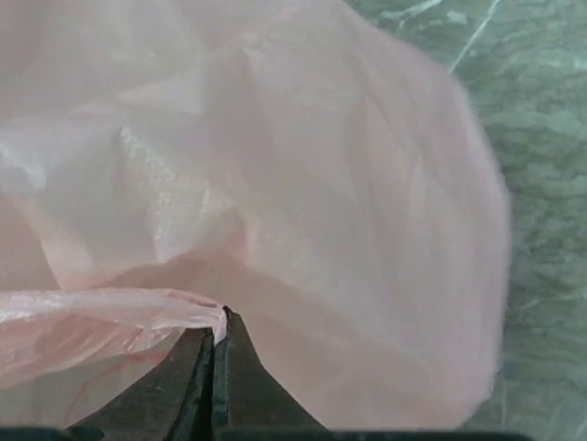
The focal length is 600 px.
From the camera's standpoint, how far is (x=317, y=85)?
24.5 centimetres

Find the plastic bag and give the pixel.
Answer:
(198, 197)

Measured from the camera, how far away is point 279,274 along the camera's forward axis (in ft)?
0.718

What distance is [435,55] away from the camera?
0.288m

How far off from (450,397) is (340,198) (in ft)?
0.304

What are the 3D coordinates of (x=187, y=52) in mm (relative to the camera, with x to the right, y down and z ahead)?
(-45, -72, 254)

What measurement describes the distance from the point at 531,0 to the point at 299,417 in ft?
0.847

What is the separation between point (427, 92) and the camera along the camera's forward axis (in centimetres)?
26.2

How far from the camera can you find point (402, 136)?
249 millimetres

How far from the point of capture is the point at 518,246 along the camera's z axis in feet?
0.899

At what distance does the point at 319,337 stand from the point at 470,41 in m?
0.157

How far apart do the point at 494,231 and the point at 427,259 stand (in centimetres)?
3.4

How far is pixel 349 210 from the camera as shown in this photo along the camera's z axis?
9.31 inches

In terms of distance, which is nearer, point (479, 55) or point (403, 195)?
point (403, 195)

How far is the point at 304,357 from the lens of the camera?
224mm

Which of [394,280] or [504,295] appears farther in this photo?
[504,295]

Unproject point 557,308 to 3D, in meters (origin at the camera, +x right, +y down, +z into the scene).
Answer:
(0.116, 0.039, 0.269)

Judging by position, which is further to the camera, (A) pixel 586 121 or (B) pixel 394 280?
(A) pixel 586 121
